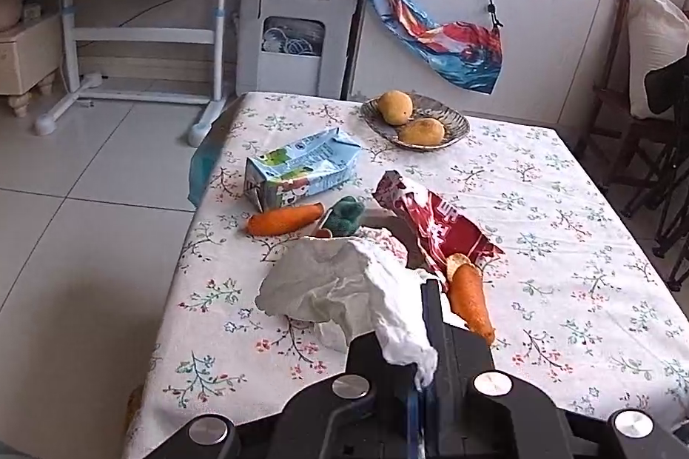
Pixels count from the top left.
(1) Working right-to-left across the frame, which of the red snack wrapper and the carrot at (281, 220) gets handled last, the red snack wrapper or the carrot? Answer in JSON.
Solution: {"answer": "the carrot"}
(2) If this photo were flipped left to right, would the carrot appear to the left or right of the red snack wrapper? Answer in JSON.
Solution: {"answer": "right"}
